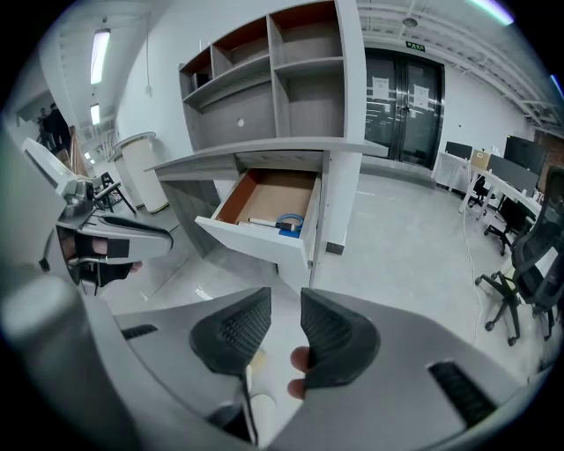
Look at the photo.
The spot at pixel [334, 131] has a depth from the camera of 47 centimeters.
Along the camera's viewing axis, the spot at pixel [341, 247] is 82 centimeters out.
The depth of the spot at pixel [405, 233] is 95 centimeters.
The spot at pixel [359, 215] appears at a camera distance of 122 centimeters.
The z-distance from the camera to the spot at pixel [300, 114] is 48 centimeters.
The estimated depth of the spot at pixel [365, 182] from the camera is 191 centimeters.
